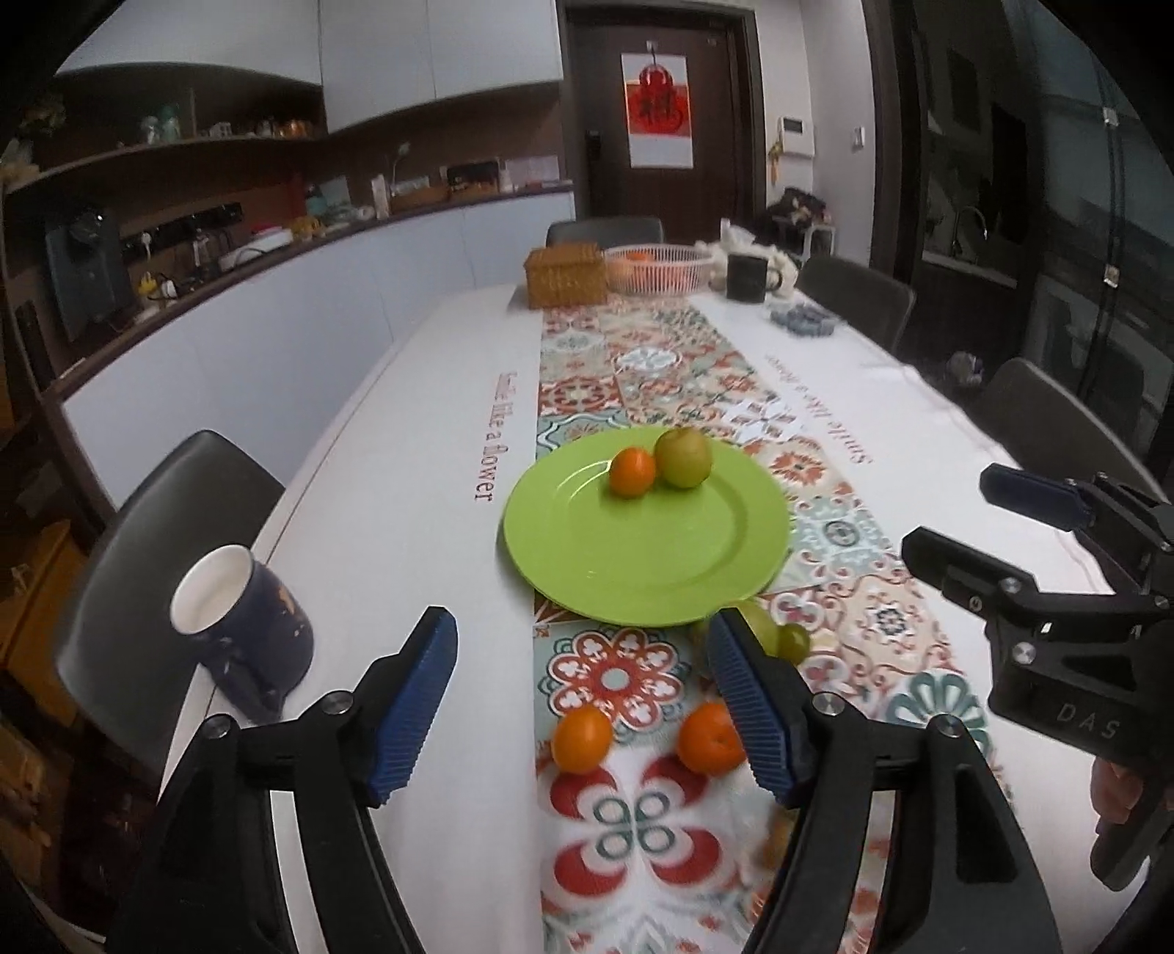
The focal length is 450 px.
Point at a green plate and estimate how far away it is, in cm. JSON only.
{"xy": [662, 558], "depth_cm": 32.0}
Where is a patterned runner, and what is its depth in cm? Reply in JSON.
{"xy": [662, 859], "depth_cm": 16.8}
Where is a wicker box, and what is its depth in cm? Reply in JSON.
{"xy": [564, 276], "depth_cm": 79.8}
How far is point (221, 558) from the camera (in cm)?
23.9
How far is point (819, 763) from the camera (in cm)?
6.0
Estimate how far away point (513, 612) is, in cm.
29.9
